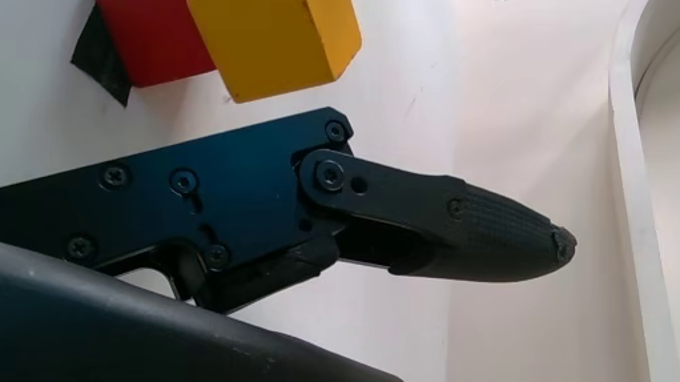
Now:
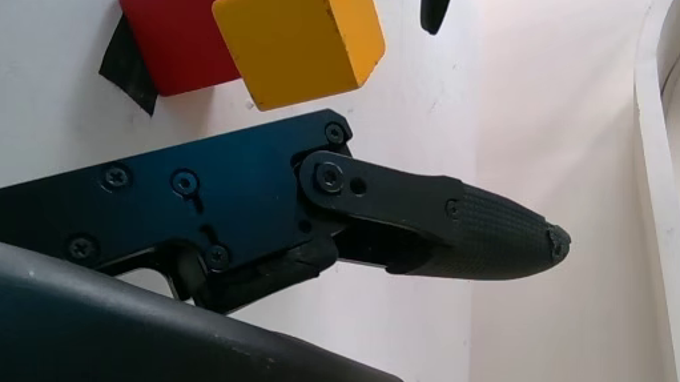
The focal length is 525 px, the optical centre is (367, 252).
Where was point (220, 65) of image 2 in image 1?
[194, 57]
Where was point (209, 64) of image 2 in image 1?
[183, 56]
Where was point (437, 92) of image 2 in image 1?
[416, 91]
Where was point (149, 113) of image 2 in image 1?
[123, 104]
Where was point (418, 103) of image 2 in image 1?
[397, 101]
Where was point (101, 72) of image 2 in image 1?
[73, 62]
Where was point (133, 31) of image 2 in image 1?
[106, 21]
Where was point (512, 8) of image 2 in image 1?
[491, 10]
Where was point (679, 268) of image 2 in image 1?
[652, 265]
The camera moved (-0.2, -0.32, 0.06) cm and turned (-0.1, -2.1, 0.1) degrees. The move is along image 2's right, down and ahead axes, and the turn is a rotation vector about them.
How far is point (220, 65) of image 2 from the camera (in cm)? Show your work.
Same point in image 1: (194, 57)
Lens distortion: small
With the camera's turn undone = (194, 57) rotated by (0.1, 2.1, -0.1) degrees = (215, 58)
Disparity in y = 58 - 65 = -7 px, too small to triangulate
Depth ≈ 21.8 cm
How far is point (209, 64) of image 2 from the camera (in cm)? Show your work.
Same point in image 1: (183, 56)
Lens distortion: small
With the camera's turn undone = (183, 56) rotated by (0.1, 2.1, -0.1) degrees = (204, 58)
Disparity in y = 58 - 64 = -6 px, too small to triangulate
Depth ≈ 21.9 cm
